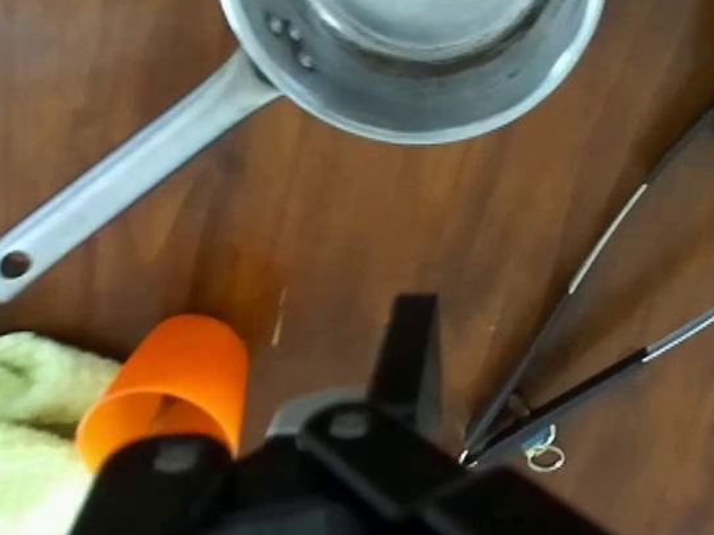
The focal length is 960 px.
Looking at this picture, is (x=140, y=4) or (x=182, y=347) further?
(x=182, y=347)

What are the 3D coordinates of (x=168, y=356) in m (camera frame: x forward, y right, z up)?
(0.520, -0.093, -0.045)

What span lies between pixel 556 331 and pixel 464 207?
0.324 ft

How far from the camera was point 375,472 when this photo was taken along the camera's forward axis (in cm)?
10.8

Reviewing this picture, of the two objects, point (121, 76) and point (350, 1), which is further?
point (121, 76)

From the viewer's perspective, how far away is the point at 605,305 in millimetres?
542

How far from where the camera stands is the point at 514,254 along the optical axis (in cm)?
53.0

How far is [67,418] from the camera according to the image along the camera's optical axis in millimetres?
588

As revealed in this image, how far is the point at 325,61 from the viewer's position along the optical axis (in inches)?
17.43

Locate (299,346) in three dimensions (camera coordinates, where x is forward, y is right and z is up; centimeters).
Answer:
(57.5, -3.2, -4.5)

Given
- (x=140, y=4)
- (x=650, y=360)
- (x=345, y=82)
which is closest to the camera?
(x=345, y=82)

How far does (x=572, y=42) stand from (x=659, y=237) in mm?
172

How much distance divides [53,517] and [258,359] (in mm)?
138

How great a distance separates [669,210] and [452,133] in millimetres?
163

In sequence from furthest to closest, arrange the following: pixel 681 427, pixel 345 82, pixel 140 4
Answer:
pixel 681 427, pixel 140 4, pixel 345 82

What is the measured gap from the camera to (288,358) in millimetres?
580

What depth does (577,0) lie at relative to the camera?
395mm

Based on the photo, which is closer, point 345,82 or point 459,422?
point 345,82

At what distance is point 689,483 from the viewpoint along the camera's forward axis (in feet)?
1.98

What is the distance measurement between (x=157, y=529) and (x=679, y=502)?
57.4cm

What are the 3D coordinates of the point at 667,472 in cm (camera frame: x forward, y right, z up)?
(60.0, 19.8, -13.2)

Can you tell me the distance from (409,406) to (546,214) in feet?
1.32

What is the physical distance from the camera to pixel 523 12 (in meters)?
0.45
